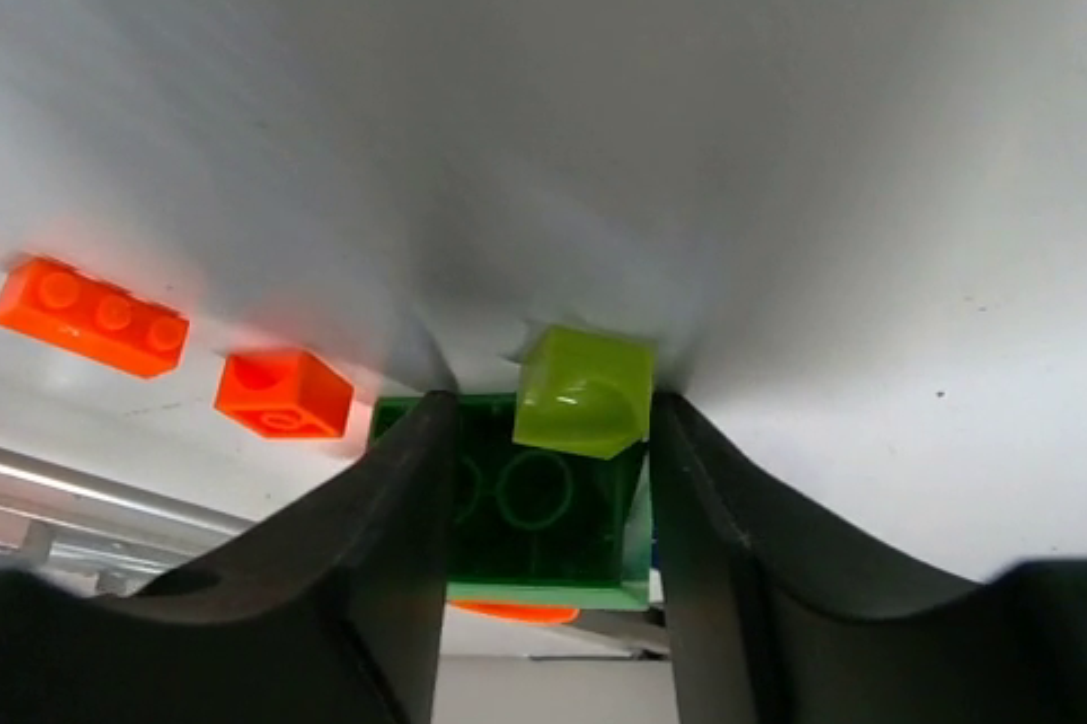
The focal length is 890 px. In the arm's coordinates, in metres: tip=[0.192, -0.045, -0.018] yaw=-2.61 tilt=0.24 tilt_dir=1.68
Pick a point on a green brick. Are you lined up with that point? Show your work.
Green brick: at (553, 526)
Going straight down, the gripper lands at: (550, 406)
Offset right in the image: about 0.003 m
Offset up in the image: about 0.002 m
Image right, in the arm's axes = (cos(yaw), sin(yaw)) = (cos(-2.61), sin(-2.61)) = (-0.862, -0.507)
Image up, in the arm's axes = (-sin(yaw), cos(yaw)) = (0.507, -0.862)
Move = offset right * image right + offset up * image up = 0.003 * (-0.862, -0.507) + 0.002 * (0.507, -0.862) = (-0.002, -0.003) m
Target = tip + move = (0.192, -0.045) + (-0.002, -0.003) = (0.190, -0.048) m
Distance to move = sqrt((-0.002)^2 + (-0.003)^2) = 0.004 m
Lined up (within 0.02 m)? 0.004 < 0.02, so yes
